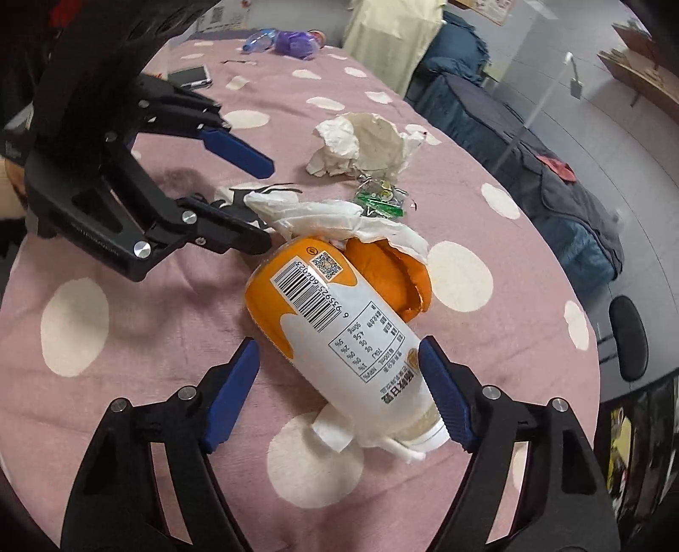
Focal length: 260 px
Relative to the camera, the bottle seen at (340, 323) sits at a depth of 0.114 metres.
Given the small green wrapper seen at (378, 195) and the tissue seen at (331, 221), the farther one from the lens is the small green wrapper.
Seen from the camera, the larger crumpled paper wad seen at (365, 145) lies at a depth of 0.222 metres.
The estimated depth of the spot at (449, 403) from the camera is 0.080 metres.
Going straight from the spot at (337, 119) to the larger crumpled paper wad seen at (365, 145) covers 0.036 metres.
The spot at (337, 119) lies at roughly 0.211 metres from the camera.
The difference in camera distance, the spot at (337, 467) minus the spot at (296, 317), is 0.026 metres.
The spot at (514, 91) is at a depth of 1.495 metres.
